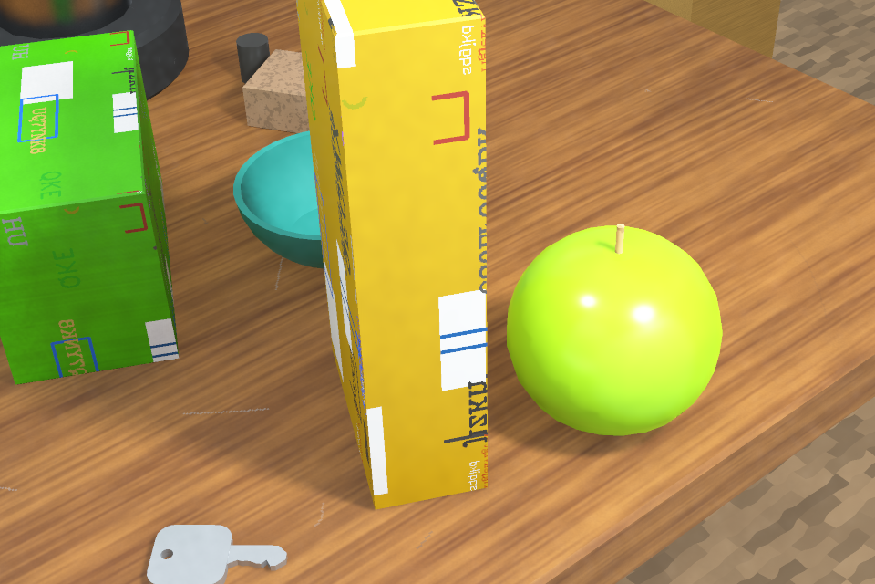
> 100 cm: is the cap seen at [252, 53] farther than that from the camera?
no
> Q: distance between the box seen at [80, 212] and the spot at pixel [565, 331]? I need it in cm.
16.8 cm
> How far is the cap seen at [252, 53] to the key seen at [205, 555]? I need it in cm.
roughly 30.4 cm
> depth from camera for the box seen at [80, 212]
I need it in cm.
43.6 cm or so.
